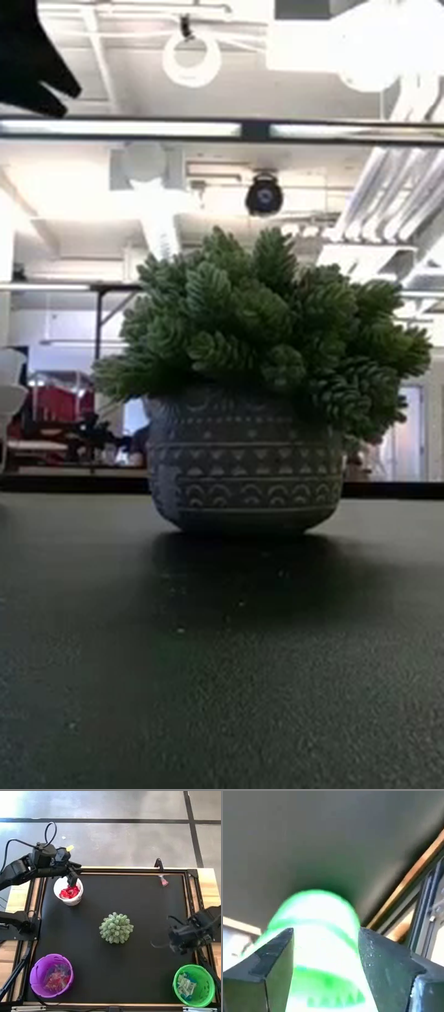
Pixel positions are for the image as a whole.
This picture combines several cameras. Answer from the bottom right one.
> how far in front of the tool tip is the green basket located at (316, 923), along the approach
99 mm.
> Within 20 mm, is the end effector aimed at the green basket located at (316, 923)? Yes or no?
No.
